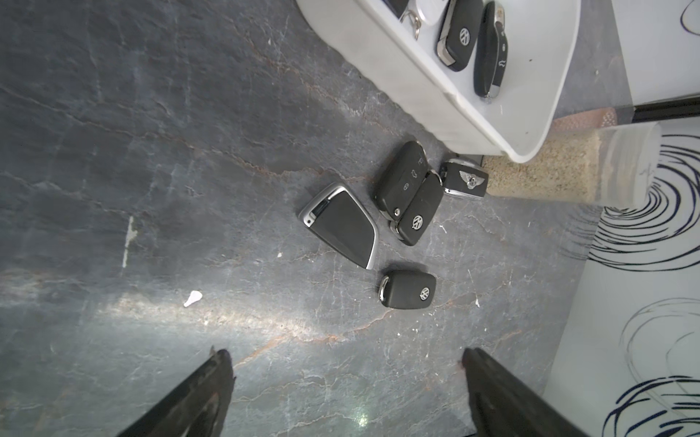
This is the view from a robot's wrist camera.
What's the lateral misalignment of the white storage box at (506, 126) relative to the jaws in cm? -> 15.6 to the right
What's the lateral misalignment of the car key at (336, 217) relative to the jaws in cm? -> 0.8 to the left
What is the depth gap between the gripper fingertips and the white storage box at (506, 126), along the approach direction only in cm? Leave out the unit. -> 18.9
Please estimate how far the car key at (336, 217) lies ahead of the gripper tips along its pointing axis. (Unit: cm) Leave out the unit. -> 9.7
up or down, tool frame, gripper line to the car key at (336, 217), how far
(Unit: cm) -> 1.0 up
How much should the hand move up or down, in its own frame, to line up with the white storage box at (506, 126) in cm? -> 5.7 up
